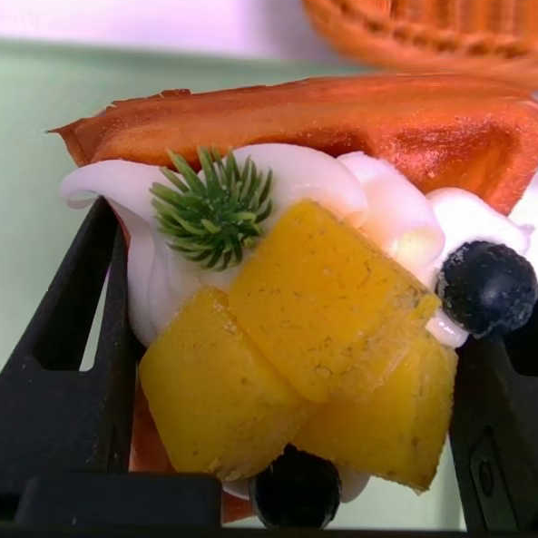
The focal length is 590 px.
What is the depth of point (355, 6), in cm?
20.0
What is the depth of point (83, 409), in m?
0.078
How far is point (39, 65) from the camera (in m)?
0.299
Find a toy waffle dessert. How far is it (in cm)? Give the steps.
Location: (313, 196)
Endpoints: (130, 318), (535, 284)
Apparent span = √((535 − 130)² + (318 − 284)²) = 406 px
Actual span ≈ 6.1 cm
Distance from the camera = focal length × actual span ÷ apparent span = 590 × 6.1 ÷ 406 = 8.9 cm
